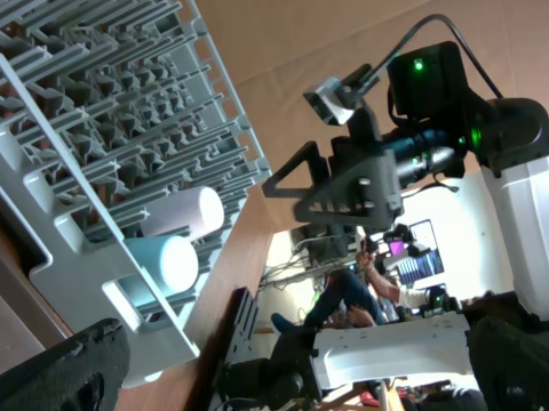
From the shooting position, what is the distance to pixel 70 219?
324 millimetres

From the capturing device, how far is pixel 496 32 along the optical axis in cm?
77.8

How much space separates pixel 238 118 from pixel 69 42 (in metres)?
0.341

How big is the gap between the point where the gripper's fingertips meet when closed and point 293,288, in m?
3.217

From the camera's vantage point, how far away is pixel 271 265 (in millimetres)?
3108

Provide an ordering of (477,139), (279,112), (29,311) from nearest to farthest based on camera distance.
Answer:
1. (29,311)
2. (477,139)
3. (279,112)

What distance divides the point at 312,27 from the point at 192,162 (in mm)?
468

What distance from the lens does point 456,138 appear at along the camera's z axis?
0.363m

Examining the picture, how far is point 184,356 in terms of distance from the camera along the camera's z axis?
1.199ft

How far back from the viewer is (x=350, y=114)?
334mm

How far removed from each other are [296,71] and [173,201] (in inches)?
21.76

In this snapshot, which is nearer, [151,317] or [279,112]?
[151,317]

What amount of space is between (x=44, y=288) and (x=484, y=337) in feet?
1.194

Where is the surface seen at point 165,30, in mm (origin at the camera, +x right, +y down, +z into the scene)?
(-197, -318, 682)

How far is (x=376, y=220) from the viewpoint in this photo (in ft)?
1.021

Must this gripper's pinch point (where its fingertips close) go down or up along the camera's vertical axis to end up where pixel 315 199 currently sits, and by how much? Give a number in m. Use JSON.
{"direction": "up", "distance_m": 0.039}

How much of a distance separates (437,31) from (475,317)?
25.47 inches

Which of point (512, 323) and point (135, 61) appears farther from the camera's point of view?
point (135, 61)

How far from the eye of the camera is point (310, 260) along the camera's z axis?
11.444ft

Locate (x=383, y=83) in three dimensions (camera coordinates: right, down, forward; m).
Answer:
(0.256, -0.284, 0.853)

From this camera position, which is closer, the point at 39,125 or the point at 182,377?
the point at 39,125

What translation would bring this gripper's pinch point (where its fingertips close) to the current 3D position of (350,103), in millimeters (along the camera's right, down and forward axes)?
(63, -125, 232)

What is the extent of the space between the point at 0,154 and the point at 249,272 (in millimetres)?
542

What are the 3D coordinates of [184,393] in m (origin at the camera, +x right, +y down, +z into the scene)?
(-0.116, 0.244, 0.485)

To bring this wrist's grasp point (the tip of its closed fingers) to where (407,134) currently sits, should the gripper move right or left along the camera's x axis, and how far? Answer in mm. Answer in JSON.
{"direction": "right", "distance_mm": 128}

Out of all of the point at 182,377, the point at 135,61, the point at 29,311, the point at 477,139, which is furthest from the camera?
the point at 135,61

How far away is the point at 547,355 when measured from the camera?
0.068m
